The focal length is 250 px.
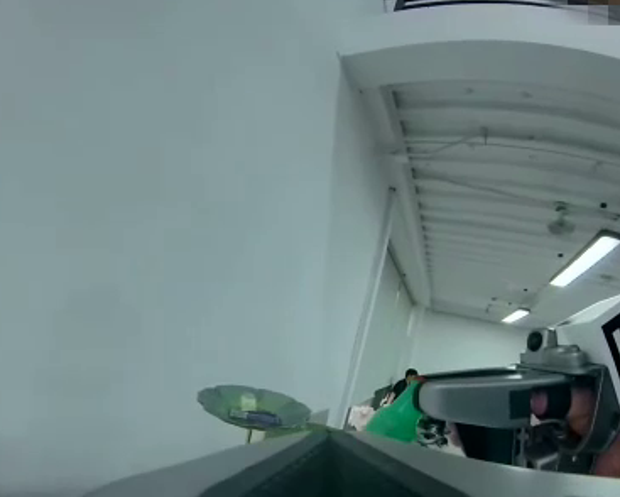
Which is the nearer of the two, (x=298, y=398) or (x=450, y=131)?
(x=298, y=398)

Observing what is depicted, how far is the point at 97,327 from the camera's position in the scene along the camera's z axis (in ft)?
1.353

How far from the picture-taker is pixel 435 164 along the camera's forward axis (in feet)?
6.457

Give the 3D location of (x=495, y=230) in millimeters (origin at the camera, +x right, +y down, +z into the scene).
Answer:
(1963, -265, 2374)

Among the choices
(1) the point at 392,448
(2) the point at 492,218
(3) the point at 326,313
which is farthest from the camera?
(2) the point at 492,218

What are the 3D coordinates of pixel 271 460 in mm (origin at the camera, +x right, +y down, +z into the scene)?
(-15, 72, 69)

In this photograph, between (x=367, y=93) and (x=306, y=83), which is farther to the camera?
(x=367, y=93)

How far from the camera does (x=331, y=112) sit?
1.158m

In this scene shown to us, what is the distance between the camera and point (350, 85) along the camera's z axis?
129.7 cm

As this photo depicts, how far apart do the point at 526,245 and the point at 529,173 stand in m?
1.218

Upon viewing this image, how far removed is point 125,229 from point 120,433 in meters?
0.459

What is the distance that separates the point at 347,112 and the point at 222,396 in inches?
54.00

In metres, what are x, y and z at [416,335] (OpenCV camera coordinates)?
(2.338, 1.849, 5.052)

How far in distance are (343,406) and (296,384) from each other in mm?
733

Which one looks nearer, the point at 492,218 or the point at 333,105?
the point at 333,105

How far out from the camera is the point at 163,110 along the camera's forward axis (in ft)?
1.703

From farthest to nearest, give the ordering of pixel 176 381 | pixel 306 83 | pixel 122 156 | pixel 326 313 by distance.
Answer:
pixel 326 313, pixel 306 83, pixel 176 381, pixel 122 156

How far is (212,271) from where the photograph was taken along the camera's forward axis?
0.667m

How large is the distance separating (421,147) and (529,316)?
456.7cm

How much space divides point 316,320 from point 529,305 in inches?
180.37

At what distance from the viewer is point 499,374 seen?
0.169 meters

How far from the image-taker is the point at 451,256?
10.643 ft

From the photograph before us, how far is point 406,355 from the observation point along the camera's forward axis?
474.6cm
